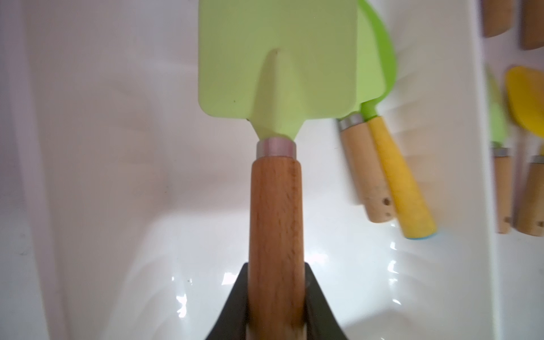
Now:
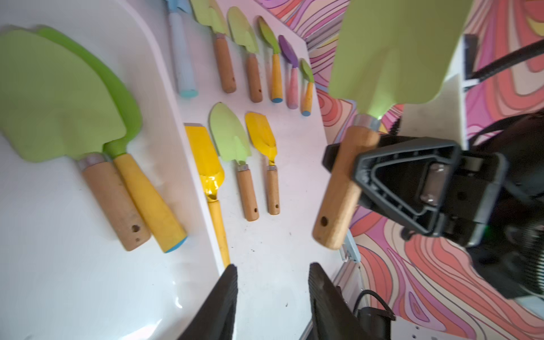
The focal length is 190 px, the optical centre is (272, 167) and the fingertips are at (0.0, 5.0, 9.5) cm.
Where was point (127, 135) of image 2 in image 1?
[384, 94]
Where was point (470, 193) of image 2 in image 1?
out of view
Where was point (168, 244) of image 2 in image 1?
[419, 231]
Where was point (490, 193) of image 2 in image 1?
out of view
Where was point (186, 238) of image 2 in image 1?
[438, 231]
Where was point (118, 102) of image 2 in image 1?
[381, 55]
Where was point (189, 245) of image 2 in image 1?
[434, 240]
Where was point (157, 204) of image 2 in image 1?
[410, 180]
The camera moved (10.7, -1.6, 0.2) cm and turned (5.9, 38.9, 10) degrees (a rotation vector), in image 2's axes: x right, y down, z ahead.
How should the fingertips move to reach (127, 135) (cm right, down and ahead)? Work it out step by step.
Match in image 1: (384, 94)
Lens distortion: small
Without the rotation = (384, 94) rotated by (-5.9, -38.9, -10) degrees = (233, 118)
Parallax in x = 233 - 127 = 106 px
Pixels from centre = 233 - 272 = -39 px
Depth = (focal length × move right - pixels from centre × move ahead) / parallax = (190 × 10.7 - (-39) × 0.2) / 106 = (2033 - (-7.8)) / 106 = 2040.8 / 106 = 19.3 cm
Right of the camera ≈ -14.8 cm
Down from the camera ≈ -3.0 cm
Offset = (right, down, depth) - fingertips = (-14.8, -3.0, 19.3) - (0.0, 5.0, 9.5) = (-14.8, -8.0, 9.8) cm
Between the fingers? no
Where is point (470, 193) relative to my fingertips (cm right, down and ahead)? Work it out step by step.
Match in image 1: out of view, so can't triangulate
Depth ≈ 13.9 cm
Right of the camera = (x - centre x) × depth / focal length = (470 - 272) × 13.9 / 190 = 14.5 cm
Down from the camera = (y - centre y) × depth / focal length = (193 - 167) × 13.9 / 190 = 1.9 cm
Offset = (right, down, depth) - fingertips = (14.5, 1.9, 13.9) - (0.0, 5.0, 9.5) = (14.5, -3.1, 4.4) cm
Between the fingers? no
